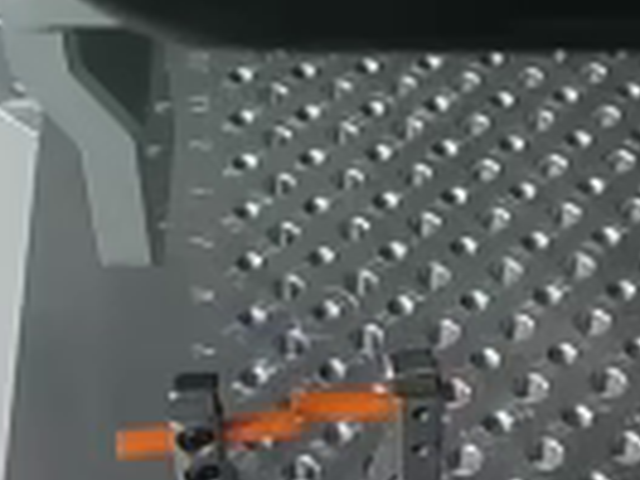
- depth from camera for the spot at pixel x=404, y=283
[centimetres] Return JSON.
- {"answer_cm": 40.1}
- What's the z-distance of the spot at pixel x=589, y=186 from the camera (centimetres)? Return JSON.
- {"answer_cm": 42.9}
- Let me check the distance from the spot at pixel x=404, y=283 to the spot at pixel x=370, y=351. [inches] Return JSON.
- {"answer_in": 1.0}
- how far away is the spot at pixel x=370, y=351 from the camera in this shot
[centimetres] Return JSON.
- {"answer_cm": 38.7}
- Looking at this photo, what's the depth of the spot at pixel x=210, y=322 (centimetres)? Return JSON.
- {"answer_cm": 39.5}
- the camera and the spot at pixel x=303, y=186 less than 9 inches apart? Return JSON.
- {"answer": false}
